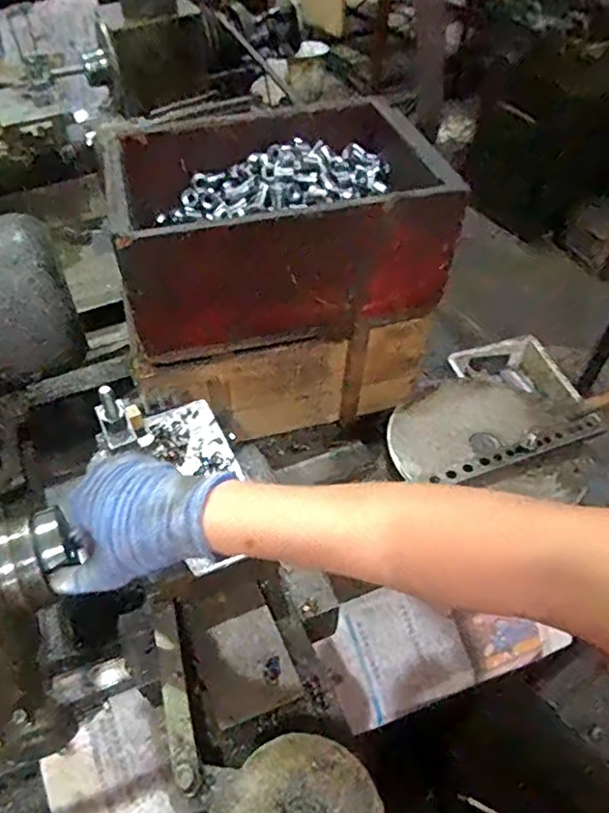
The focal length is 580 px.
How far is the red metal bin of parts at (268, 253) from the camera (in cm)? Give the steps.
Edges: (112, 246), (468, 192)
Real span ≈ 41.3 cm
Span in the image = √((468 − 112)² + (246 − 192)²) = 360 px
Distance from the camera = focal length × real span / span in the image = 580 × 41.3 / 360 = 66.5 cm
